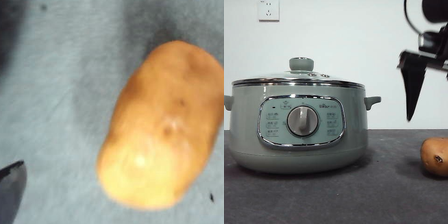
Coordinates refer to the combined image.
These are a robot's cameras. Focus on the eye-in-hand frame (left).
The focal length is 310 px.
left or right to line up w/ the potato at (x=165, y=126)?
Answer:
Right.
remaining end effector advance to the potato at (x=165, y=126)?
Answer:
About 1.9 cm.
